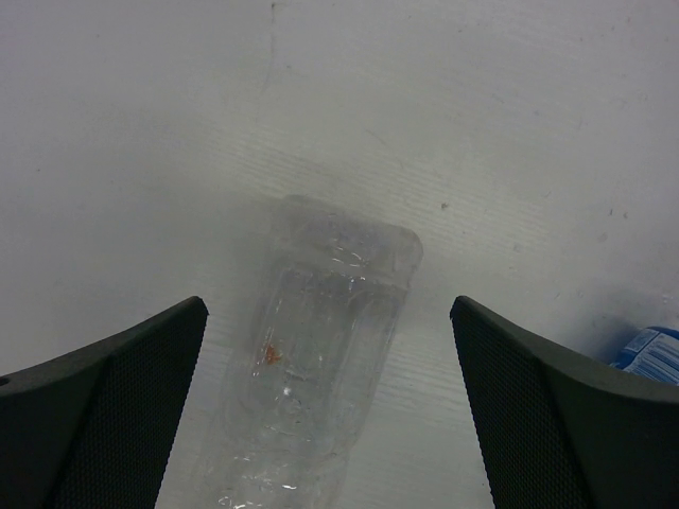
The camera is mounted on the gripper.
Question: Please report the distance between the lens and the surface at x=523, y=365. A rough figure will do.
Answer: 82 millimetres

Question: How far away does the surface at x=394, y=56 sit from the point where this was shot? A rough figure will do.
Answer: 193 millimetres

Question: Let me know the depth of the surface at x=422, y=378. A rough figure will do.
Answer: 209 millimetres

